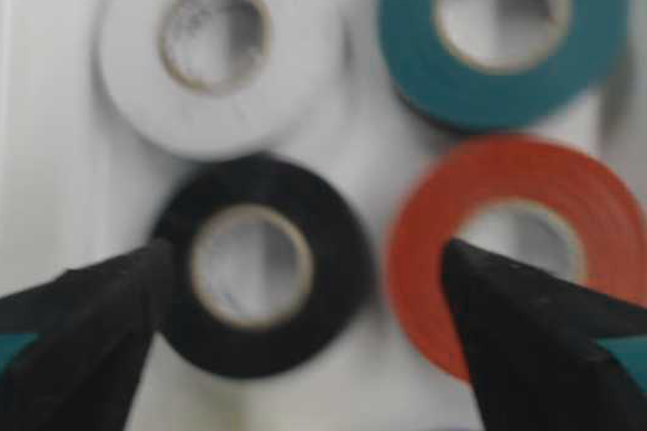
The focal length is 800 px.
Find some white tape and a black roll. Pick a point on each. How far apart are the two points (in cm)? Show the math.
White tape: pixel (220, 42), depth ≈ 27.0 cm
Black roll: pixel (260, 266), depth ≈ 26.1 cm
Gap in the image plane ≈ 7.6 cm
Depth gap = 27.0 - 26.1 = 0.9 cm
Straight-line distance = sqrt(gap in the image plane^2 + depth gap^2) = sqrt(7.6^2 + 0.9^2) = 7.7 cm
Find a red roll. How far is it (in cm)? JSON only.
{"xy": [525, 252], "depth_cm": 24.6}
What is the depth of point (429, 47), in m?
0.236
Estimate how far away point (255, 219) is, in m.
0.246
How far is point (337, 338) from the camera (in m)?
0.236
